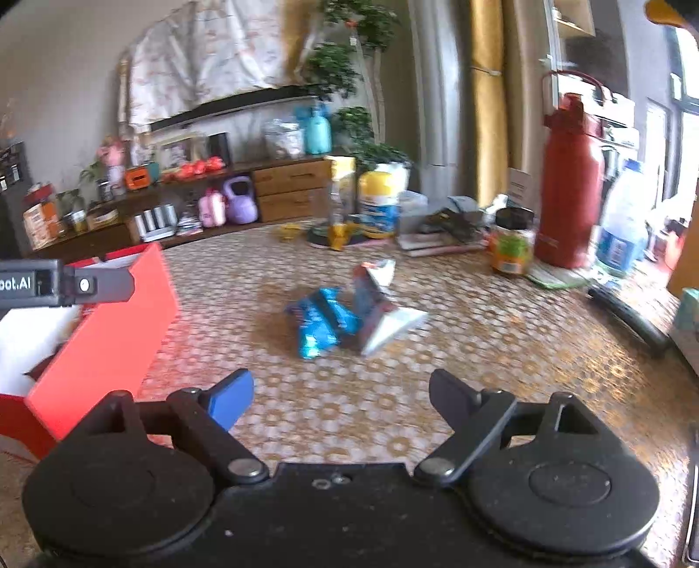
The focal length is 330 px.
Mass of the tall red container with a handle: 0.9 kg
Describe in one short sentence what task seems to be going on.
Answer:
A gripper with open jaws seems to be about to pick up one of the small packets on the table.
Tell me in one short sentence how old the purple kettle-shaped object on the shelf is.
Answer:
I can't tell its age from the photo.
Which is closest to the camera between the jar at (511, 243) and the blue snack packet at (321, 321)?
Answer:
the blue snack packet
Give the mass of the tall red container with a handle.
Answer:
0.9 kg
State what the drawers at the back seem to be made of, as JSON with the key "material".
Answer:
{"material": "wood"}
